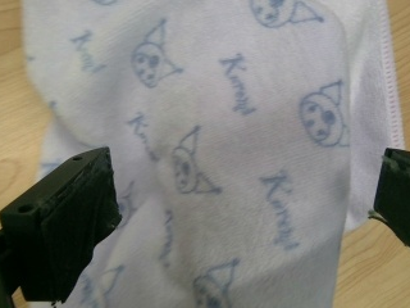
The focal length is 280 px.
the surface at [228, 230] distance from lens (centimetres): 13.8
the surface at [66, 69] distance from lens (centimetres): 13.5
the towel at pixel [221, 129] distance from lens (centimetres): 14.1
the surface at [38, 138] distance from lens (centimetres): 14.6
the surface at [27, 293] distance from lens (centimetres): 6.3
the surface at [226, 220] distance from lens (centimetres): 13.9
